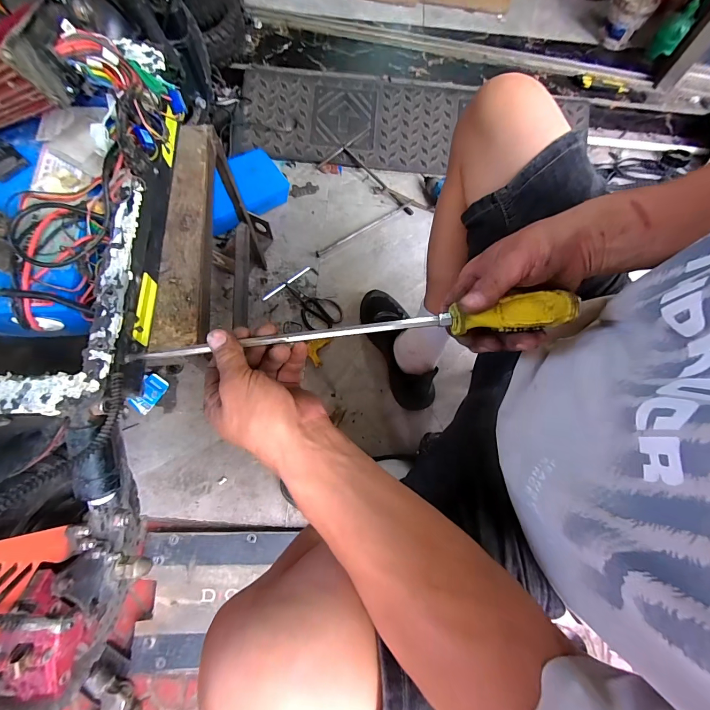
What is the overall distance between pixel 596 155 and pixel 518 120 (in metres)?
0.89

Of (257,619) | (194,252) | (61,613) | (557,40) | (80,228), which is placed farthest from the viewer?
(557,40)

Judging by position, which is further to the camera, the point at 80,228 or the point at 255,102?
the point at 255,102

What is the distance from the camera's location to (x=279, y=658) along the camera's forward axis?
221 millimetres

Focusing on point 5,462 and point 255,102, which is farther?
point 255,102

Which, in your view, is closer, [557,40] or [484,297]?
[484,297]

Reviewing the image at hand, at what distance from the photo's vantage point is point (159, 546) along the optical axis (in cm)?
63.6

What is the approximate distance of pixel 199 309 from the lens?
410 mm

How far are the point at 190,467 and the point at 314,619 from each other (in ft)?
1.78

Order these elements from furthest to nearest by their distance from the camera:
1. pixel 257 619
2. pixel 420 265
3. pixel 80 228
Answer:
pixel 420 265, pixel 80 228, pixel 257 619

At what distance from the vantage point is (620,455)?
235 millimetres

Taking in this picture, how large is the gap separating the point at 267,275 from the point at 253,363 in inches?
22.53

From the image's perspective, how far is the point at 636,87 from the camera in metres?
1.03

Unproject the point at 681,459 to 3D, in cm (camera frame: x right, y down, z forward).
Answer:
(17.0, 5.5, 18.0)

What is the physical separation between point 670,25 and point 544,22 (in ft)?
1.15

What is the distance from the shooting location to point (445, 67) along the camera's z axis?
1.03 m

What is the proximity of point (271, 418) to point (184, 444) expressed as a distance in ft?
1.79

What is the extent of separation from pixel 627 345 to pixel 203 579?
740mm

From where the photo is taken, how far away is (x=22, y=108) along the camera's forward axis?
1.072ft

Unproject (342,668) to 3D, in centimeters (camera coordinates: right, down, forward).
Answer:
(-0.8, 20.7, 22.9)

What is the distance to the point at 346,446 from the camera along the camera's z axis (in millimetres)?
286

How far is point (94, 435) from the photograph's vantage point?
0.956 feet

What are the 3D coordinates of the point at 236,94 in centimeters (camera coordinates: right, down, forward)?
(-35.5, -78.1, 103.5)
